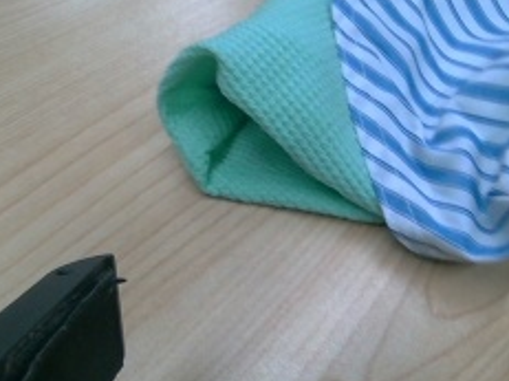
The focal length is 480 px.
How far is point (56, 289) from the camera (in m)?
0.08
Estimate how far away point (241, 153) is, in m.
0.16
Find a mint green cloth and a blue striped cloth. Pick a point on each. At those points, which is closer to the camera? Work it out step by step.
Mint green cloth: pixel (254, 115), depth ≈ 14.0 cm
Blue striped cloth: pixel (481, 64), depth ≈ 16.7 cm
Compare the depths: 14.0 < 16.7
Closer: mint green cloth
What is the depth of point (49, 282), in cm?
7.9
